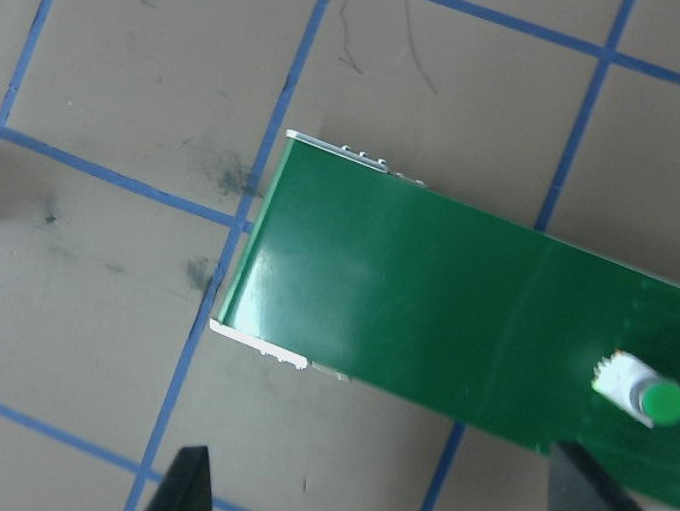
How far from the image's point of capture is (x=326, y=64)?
1.574 feet

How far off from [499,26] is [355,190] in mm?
200

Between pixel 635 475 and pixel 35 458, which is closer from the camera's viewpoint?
pixel 635 475

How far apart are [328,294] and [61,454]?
11.83 inches

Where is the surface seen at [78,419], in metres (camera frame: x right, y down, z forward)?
(-0.236, 0.148, 0.498)

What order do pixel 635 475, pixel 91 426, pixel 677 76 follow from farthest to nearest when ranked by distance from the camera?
pixel 91 426
pixel 677 76
pixel 635 475

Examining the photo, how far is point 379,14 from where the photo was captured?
476 mm

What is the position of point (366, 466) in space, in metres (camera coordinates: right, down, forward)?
(0.023, 0.180, 0.476)

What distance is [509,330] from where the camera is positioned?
0.395 meters

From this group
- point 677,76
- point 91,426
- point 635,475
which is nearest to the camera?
point 635,475

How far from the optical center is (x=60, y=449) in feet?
1.638

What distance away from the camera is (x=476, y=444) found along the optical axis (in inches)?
18.43

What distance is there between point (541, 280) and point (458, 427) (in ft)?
0.508

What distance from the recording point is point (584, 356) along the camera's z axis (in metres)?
0.390

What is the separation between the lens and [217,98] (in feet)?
1.600

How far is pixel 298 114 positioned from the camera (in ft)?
1.580

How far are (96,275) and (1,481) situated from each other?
21.1 centimetres

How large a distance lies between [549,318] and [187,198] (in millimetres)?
314

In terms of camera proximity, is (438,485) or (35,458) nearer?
(438,485)

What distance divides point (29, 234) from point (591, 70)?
1.680 feet

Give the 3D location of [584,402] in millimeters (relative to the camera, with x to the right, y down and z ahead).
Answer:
(171, 103, 389)

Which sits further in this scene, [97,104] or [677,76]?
[97,104]

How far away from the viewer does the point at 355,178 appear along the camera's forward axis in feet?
1.330
